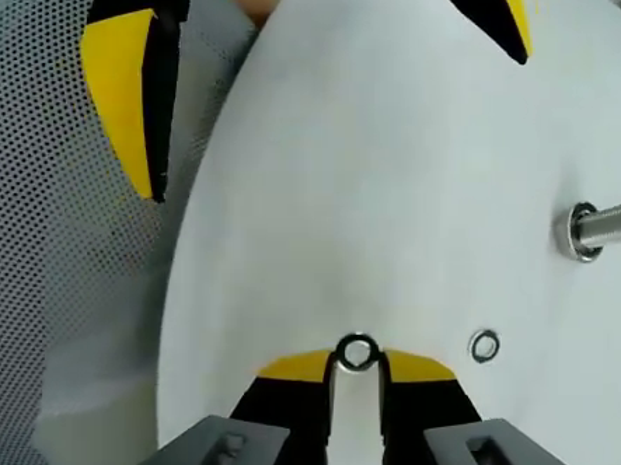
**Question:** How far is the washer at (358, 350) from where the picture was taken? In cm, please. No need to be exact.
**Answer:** It's roughly 13cm from the lens.

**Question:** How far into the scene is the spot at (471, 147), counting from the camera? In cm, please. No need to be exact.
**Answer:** I'd estimate 14cm.

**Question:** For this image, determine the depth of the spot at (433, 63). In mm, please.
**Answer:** About 154mm.

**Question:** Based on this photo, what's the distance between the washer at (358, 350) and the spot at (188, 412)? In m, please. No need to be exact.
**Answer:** It comes to 0.11m.

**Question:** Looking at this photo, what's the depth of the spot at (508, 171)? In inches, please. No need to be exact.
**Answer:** Roughly 5in.

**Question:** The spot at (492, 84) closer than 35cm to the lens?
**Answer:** yes

